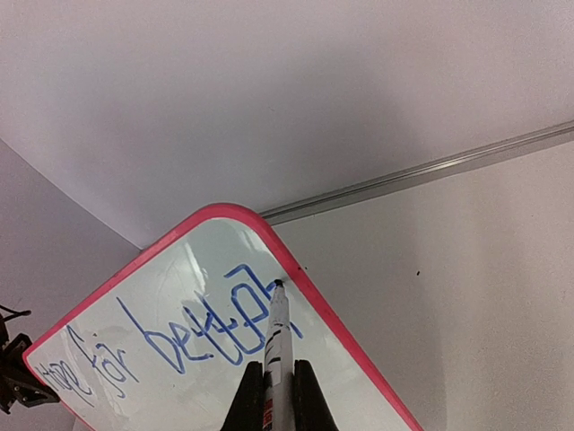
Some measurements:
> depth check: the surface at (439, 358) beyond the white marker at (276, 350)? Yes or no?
Yes.
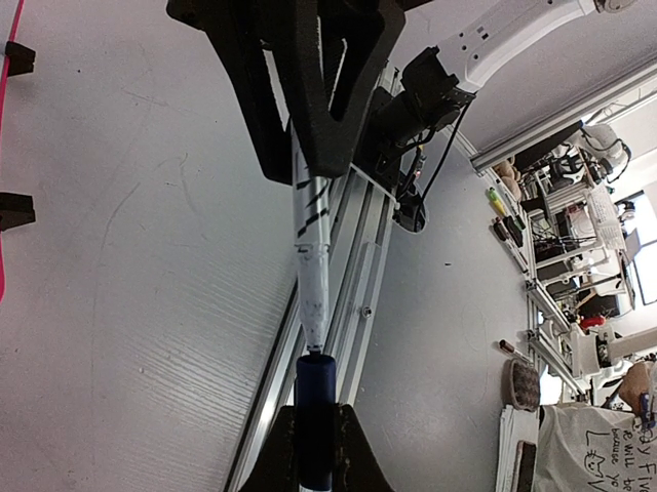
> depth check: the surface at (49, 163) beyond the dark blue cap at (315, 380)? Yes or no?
Yes.
